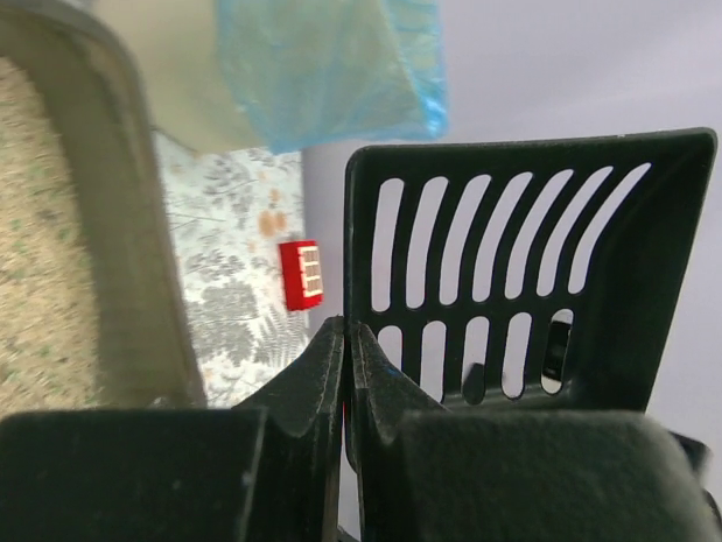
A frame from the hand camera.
Q1. In the actual world, point (267, 57) is how far from point (534, 357)?
A: 29.2cm
B: 50.5cm
A1. A

Q2. Would you say point (497, 88) or point (267, 57) is farther from the camera?
A: point (267, 57)
B: point (497, 88)
A2. B

Q3. depth of point (682, 382)
A: 192.9cm
B: 57.8cm
C: 352.4cm
D: 105.6cm
A3. B

Q4. Say how far point (710, 406) is from point (682, 382).
A: 2.0cm
B: 3.9cm
A4. B

Q5. How far into the scene is point (596, 298), counting from the camera?
A: 23.0cm
B: 16.0cm
A5. B

Q6. Estimate the distance between the camera and point (55, 36).
A: 18.4cm
B: 7.3cm
C: 11.6cm
D: 29.1cm
A6. D

Q7. Looking at this photo, what's the depth of point (534, 357)?
A: 16.6cm
B: 11.2cm
A7. A

Q8. Can you tell how far point (710, 406) is from the camera?
A: 18.5cm
B: 98.9cm
C: 32.4cm
D: 56.6cm
A8. D

